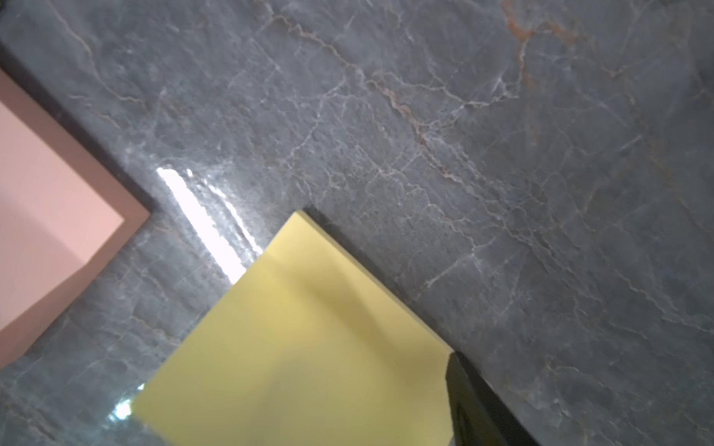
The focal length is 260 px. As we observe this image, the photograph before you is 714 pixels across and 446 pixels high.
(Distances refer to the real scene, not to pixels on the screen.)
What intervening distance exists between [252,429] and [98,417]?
3.80 inches

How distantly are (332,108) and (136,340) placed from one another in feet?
0.378

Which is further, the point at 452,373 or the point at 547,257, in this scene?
the point at 547,257

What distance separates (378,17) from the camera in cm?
9.5

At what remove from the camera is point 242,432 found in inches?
4.27

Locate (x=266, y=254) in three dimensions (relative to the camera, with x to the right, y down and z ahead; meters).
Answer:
(-0.033, 0.011, 0.097)

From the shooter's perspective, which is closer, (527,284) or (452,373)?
(452,373)

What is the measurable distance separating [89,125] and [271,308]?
0.090 metres

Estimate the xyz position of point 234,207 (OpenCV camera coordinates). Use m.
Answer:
(-0.047, -0.006, 0.103)

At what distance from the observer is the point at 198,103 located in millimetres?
98

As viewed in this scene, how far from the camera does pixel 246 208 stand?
10.3 centimetres

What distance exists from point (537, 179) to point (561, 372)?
8.1 centimetres

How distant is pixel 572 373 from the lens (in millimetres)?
114

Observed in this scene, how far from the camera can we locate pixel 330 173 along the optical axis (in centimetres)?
10.2

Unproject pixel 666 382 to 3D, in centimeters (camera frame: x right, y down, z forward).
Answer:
(14.3, 6.9, 11.5)

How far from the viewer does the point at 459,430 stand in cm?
7.3

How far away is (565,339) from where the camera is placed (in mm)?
112

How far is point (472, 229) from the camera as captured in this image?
10.5 centimetres

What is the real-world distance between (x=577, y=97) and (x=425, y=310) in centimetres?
10.0

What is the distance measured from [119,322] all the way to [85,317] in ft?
0.041
